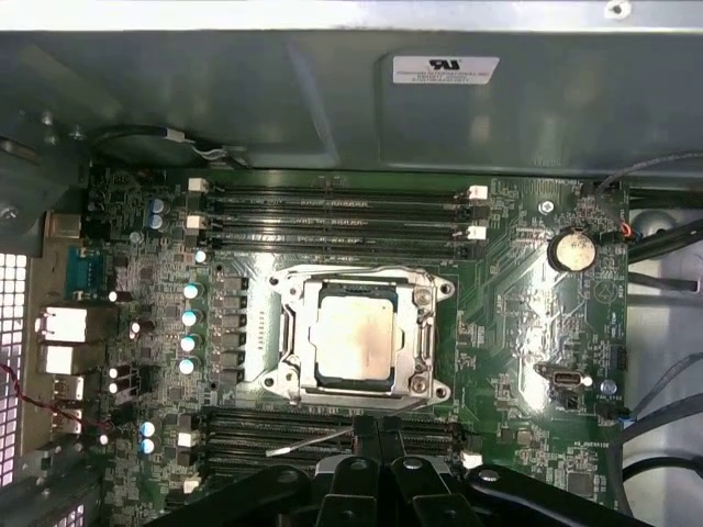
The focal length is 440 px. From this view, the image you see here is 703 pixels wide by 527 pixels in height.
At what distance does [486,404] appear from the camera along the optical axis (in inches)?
9.17

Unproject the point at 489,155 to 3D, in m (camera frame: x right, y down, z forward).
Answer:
(0.068, -0.055, 0.211)

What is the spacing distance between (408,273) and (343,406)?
81 millimetres

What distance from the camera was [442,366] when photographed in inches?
9.27

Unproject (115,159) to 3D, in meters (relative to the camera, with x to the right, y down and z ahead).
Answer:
(-0.120, -0.056, 0.222)

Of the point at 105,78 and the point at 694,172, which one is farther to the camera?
the point at 694,172

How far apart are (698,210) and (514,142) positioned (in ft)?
0.45

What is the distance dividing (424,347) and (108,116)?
183 millimetres

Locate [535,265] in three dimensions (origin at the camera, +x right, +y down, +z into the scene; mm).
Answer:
(100, -2, 234)

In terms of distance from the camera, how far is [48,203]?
200mm

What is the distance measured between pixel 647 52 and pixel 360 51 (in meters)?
0.07

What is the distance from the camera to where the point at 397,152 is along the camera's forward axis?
21.2 cm

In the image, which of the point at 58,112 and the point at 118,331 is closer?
the point at 58,112

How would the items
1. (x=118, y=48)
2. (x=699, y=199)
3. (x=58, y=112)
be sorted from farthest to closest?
1. (x=699, y=199)
2. (x=58, y=112)
3. (x=118, y=48)

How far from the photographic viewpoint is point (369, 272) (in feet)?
0.78

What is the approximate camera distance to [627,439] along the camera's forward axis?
207 millimetres

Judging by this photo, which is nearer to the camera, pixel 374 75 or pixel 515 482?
pixel 515 482

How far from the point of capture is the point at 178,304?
24.6cm

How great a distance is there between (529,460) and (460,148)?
16.7 cm

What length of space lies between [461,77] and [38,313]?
0.23 meters

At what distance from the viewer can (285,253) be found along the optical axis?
0.24 meters

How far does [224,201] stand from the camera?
0.24 meters

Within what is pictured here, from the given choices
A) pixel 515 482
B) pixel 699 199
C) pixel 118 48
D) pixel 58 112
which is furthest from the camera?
pixel 699 199
